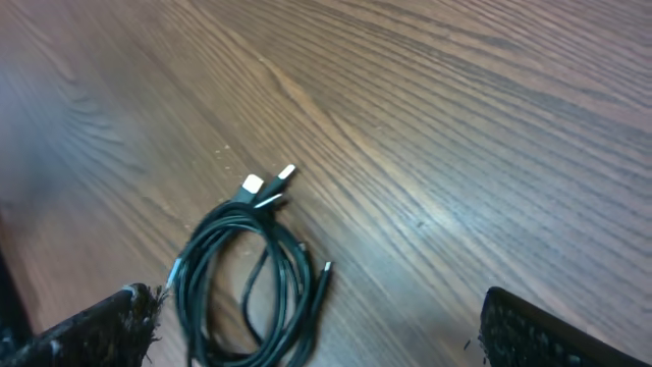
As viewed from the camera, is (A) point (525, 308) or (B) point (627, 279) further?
(B) point (627, 279)

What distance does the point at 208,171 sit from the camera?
1.002 feet

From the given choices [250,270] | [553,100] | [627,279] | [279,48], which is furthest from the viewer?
[279,48]

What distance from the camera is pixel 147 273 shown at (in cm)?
30.5

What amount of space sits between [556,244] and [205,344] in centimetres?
25.2

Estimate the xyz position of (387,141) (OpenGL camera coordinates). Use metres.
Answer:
(0.049, 0.031, -0.253)

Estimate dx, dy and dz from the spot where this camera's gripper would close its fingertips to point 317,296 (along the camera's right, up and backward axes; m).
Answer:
(-0.004, -0.047, -0.143)

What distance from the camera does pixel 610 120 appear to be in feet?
0.676

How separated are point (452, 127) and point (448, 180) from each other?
39mm

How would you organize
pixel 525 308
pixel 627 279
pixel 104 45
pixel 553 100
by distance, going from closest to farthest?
1. pixel 525 308
2. pixel 627 279
3. pixel 553 100
4. pixel 104 45

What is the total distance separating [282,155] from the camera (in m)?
0.282

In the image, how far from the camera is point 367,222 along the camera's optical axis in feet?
0.804

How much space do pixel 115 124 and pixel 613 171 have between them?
0.441m

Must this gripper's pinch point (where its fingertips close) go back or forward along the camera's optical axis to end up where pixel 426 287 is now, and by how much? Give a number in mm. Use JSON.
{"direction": "forward", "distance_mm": 128}

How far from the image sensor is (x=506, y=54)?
0.236m

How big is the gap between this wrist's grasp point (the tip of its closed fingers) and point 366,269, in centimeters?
15.0

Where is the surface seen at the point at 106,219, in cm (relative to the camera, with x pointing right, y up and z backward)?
(-22.3, -3.9, -33.7)

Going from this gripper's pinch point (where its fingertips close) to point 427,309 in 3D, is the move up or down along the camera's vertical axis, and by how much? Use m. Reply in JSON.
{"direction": "down", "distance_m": 0.050}

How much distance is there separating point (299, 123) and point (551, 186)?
189 mm

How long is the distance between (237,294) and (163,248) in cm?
9.1

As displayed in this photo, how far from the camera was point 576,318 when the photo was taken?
19.2 centimetres

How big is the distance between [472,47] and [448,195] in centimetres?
11.3

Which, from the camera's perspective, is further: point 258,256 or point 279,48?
point 279,48

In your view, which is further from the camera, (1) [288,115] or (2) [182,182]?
(2) [182,182]

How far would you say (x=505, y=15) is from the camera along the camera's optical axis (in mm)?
241

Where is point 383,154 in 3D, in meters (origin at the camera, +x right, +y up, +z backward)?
(0.046, 0.021, -0.252)

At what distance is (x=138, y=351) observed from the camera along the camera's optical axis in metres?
0.087
